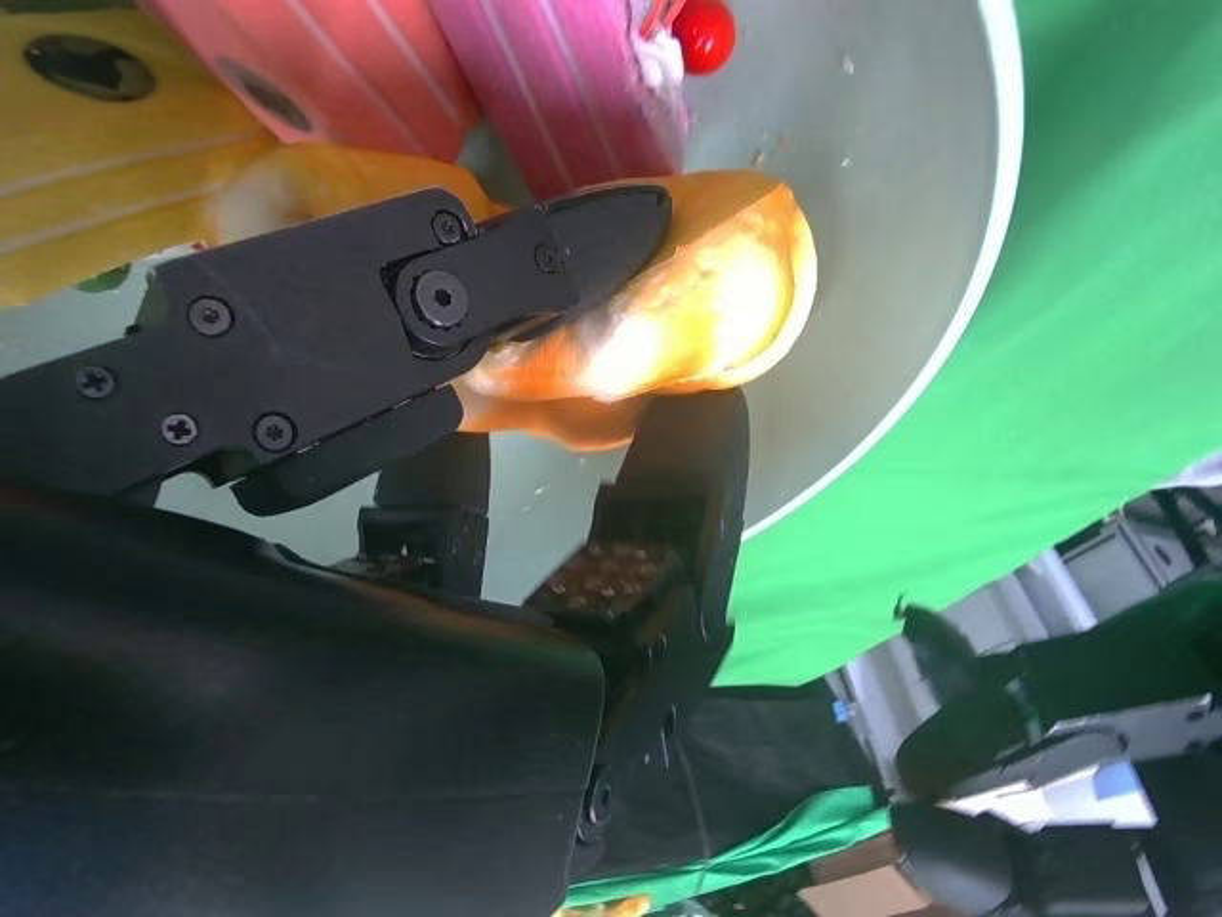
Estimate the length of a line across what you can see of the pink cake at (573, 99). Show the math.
True size ≈ 3.8 cm
Opposite edges: (480, 99), (680, 99)
Size in pixels = 680 - 480 = 200 px
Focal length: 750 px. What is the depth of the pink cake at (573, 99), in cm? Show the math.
Depth = focal length × true size / size in pixels = 750 × 3.8 / 200 = 14.2 cm
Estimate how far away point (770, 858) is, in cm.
104.7
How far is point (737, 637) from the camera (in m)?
0.534
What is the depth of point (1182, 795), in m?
0.198
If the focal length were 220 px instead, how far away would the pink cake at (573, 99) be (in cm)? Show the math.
Depth = focal length × true size / size in pixels = 220 × 3.8 / 200 = 4.2 cm
